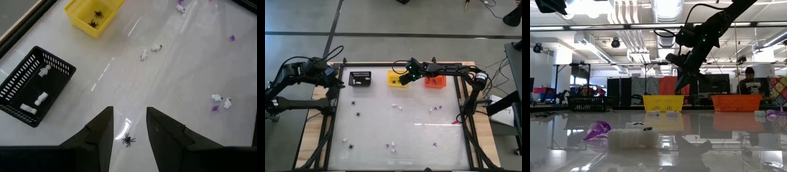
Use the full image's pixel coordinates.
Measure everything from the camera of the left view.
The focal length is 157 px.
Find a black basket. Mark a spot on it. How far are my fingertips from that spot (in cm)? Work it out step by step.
Where the fingertips would meet: at (131, 113), depth ≈ 11.0 cm
Black basket: at (33, 87), depth ≈ 37.8 cm
Ahead = object depth − fingertip depth = 37.8 − 11.0 = 26.8 cm
Right of the fingertips ≈ -21.3 cm
Down from the fingertips ≈ -1.6 cm
Total distance = √(ahead² + right² + down²) = √(26.8² + (-21.3)² + (-1.6)²) = 34.3 cm
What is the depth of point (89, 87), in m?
0.412
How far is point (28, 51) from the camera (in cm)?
41.1
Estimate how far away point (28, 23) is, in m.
0.425
